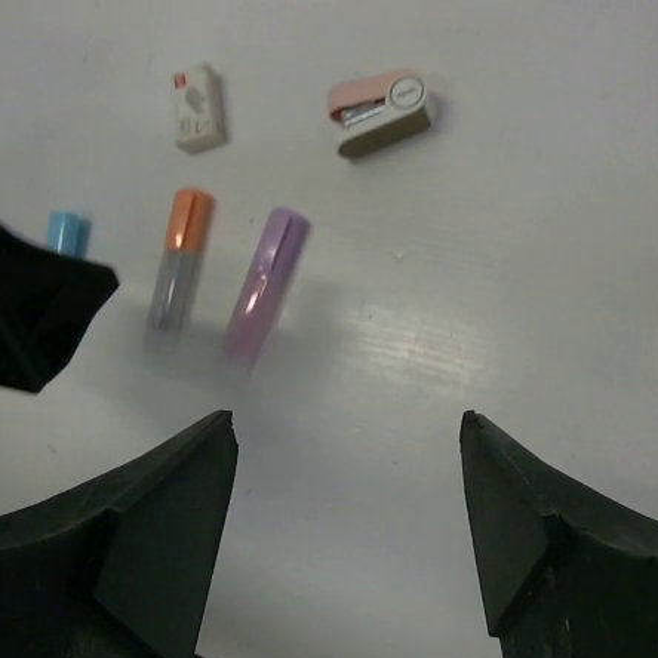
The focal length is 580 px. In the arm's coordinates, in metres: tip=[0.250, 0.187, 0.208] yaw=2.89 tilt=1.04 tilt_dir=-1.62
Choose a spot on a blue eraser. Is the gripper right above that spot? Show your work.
Blue eraser: pixel (67, 230)
Going straight down, the gripper lands at: (472, 430)
Offset right in the image ≈ -0.287 m
Offset up in the image ≈ 0.144 m
Image right, in the arm's axes = (cos(yaw), sin(yaw)) = (cos(2.89), sin(2.89)) = (-0.969, 0.249)
Image up, in the arm's axes = (-sin(yaw), cos(yaw)) = (-0.249, -0.969)
Move = offset right × image right + offset up × image up = -0.287 × (-0.969, 0.249) + 0.144 × (-0.249, -0.969) = (0.242, -0.211) m
Target = tip + move = (0.250, 0.187) + (0.242, -0.211) = (0.492, -0.024) m
Length of the move = √(0.242² + (-0.211)²) = 0.321 m
Lined up (within 0.02 m)? 0.321 ≥ 0.02, so no
